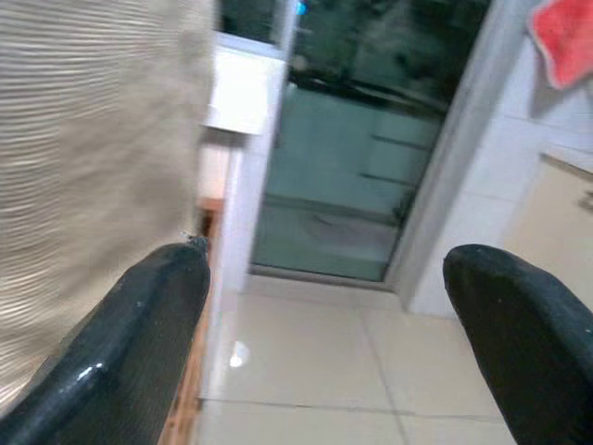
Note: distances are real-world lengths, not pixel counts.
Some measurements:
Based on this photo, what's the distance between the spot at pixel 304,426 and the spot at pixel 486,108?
The 3D distance between the spot at pixel 304,426 and the spot at pixel 486,108 comes to 0.967 meters.

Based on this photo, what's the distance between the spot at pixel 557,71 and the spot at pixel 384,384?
The 3D distance between the spot at pixel 557,71 and the spot at pixel 384,384 comes to 0.931 meters.

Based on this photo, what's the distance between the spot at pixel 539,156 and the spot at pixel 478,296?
The 3D distance between the spot at pixel 539,156 and the spot at pixel 478,296 comes to 1.179 meters.

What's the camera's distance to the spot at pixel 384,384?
Relative to the camera, the spot at pixel 384,384 sits at a depth of 1.049 meters.

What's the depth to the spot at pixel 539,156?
The picture puts the spot at pixel 539,156 at a depth of 1.059 meters.

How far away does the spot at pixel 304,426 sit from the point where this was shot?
The depth of the spot at pixel 304,426 is 0.900 meters.

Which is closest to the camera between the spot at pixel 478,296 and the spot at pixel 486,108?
Of the spot at pixel 486,108 and the spot at pixel 478,296, the one nearer the lens is the spot at pixel 478,296.

